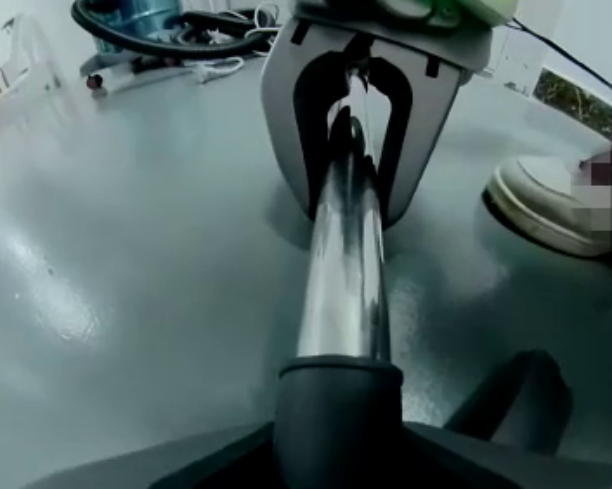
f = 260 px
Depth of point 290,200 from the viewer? roughly 218mm
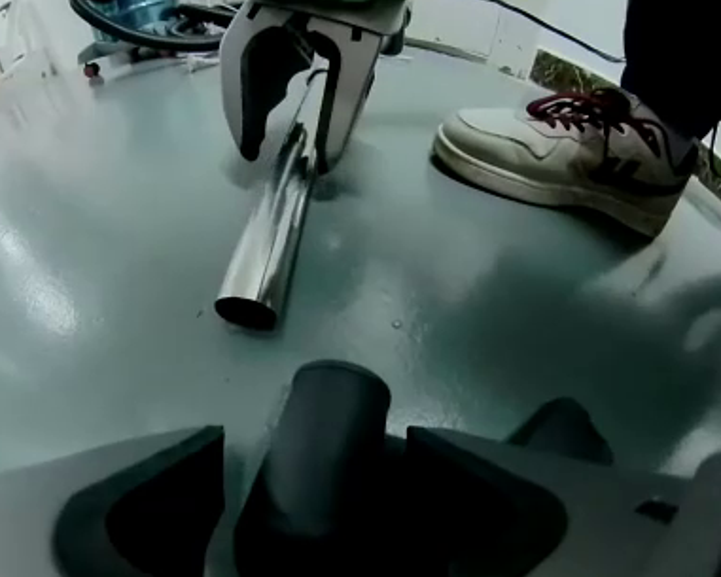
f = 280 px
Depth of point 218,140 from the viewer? roughly 257mm
